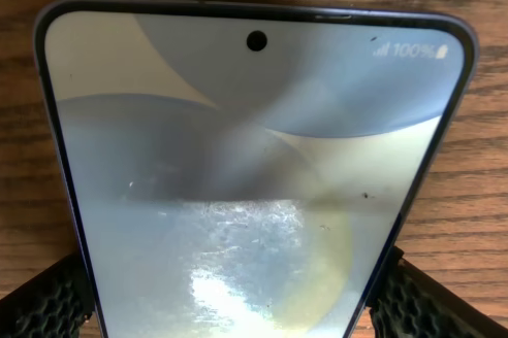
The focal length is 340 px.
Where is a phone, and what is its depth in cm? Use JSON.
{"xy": [251, 116], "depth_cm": 6.5}
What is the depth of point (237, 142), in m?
0.067
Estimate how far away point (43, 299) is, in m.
0.076
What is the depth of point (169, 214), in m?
0.076
